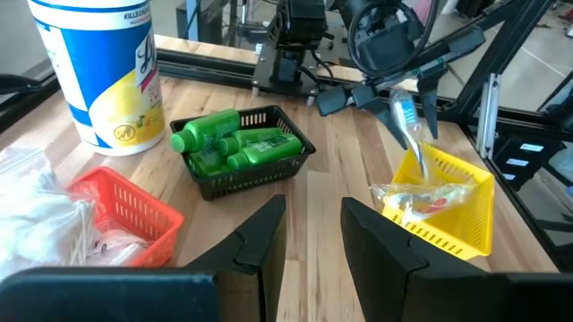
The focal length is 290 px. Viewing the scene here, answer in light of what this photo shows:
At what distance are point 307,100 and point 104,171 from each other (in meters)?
0.367

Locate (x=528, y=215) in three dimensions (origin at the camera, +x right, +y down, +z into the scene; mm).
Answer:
(351, 76, 419)

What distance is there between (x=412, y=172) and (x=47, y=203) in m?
0.399

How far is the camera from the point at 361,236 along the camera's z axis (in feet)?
0.275

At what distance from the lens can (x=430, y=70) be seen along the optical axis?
309 millimetres

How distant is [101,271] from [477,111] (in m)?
0.666

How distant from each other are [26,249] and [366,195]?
35.1 centimetres

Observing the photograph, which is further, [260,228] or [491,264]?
[491,264]

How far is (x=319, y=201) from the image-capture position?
378 mm

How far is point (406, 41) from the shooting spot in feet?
0.905

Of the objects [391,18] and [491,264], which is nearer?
[391,18]

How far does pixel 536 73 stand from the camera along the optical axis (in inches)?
121.64

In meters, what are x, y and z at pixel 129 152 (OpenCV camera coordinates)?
(-0.208, -0.014, 0.377)

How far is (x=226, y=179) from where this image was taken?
1.068 ft

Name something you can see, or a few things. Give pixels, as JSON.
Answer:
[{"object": "clear-wrapped toothbrush", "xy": [408, 125]}]

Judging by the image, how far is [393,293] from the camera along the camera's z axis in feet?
0.215

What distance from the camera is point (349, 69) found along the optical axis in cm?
67.6

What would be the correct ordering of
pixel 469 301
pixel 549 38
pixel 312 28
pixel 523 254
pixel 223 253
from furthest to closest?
pixel 549 38, pixel 312 28, pixel 523 254, pixel 223 253, pixel 469 301
